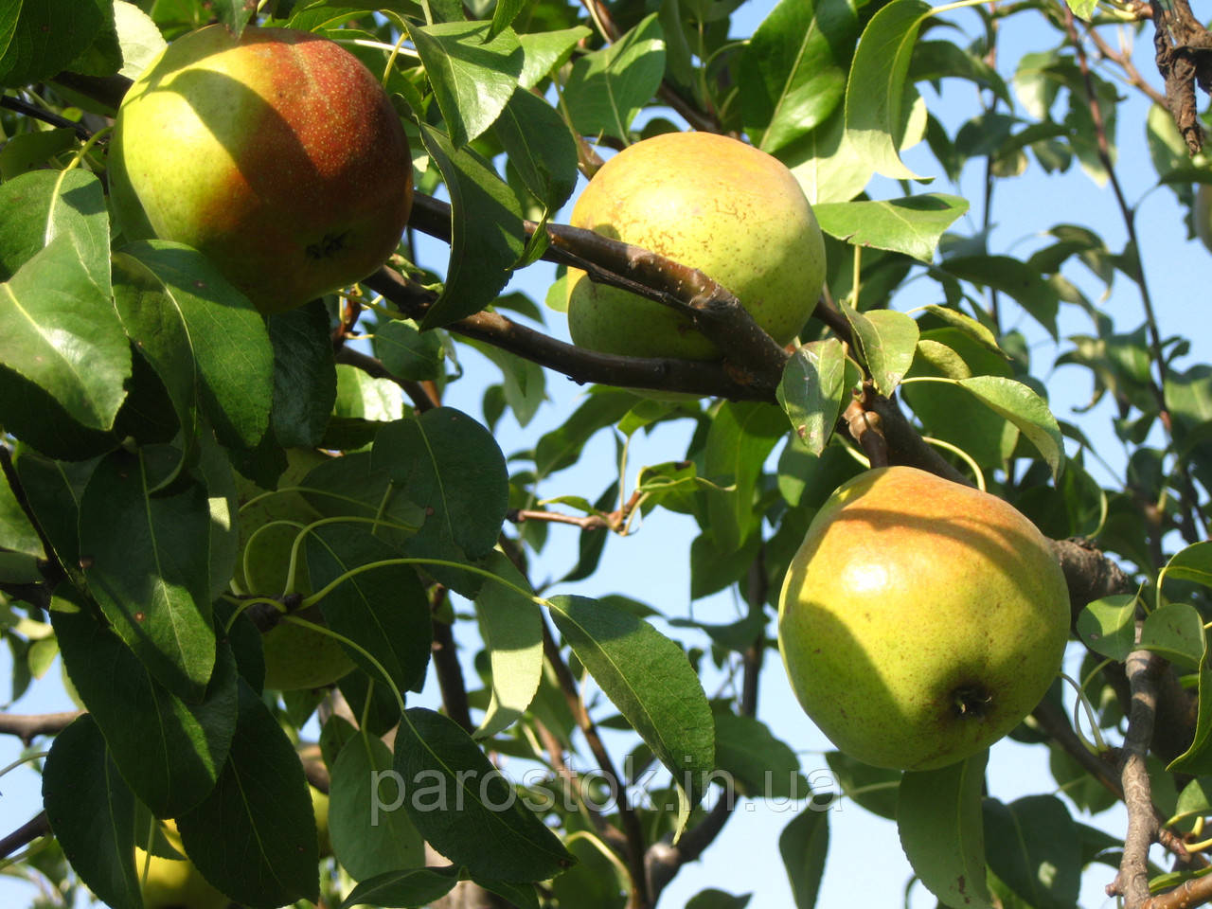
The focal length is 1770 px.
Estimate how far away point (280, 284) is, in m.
0.461
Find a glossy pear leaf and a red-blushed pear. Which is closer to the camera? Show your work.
Glossy pear leaf: pixel (151, 568), depth ~ 42.0 cm
Red-blushed pear: pixel (921, 619), depth ~ 51.9 cm
Compare the depths: 42.0 < 51.9
Closer: glossy pear leaf
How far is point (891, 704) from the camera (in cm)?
52.6
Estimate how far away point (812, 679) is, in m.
0.544
